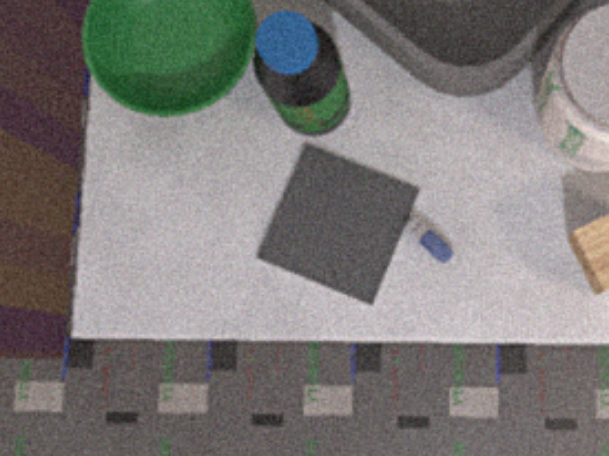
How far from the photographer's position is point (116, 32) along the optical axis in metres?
0.70

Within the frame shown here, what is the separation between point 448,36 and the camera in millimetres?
689

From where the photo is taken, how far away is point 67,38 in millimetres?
1629

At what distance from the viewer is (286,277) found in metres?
0.69

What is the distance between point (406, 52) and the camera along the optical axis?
2.119 ft

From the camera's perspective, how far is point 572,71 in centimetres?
56.9

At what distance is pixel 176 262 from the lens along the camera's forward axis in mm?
694

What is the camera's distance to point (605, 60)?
56.7cm

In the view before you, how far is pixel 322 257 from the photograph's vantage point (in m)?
0.68
